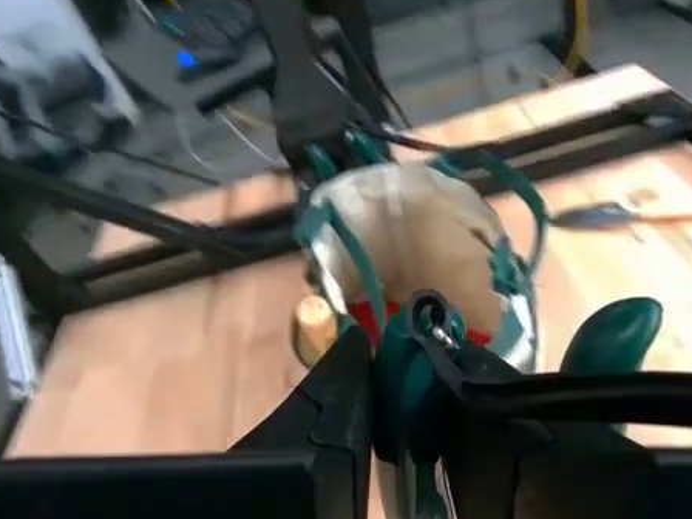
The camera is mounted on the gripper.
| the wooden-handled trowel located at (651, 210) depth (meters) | 0.45 |
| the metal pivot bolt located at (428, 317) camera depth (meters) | 0.10 |
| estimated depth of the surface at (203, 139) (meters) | 2.88 |
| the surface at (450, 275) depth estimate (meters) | 0.37 |
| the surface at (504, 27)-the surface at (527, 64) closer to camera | surface at (527, 64) |
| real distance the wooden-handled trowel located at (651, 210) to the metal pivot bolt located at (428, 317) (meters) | 0.44 |
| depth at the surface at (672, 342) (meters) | 0.36 |
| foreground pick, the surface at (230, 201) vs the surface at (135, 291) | surface at (135, 291) |
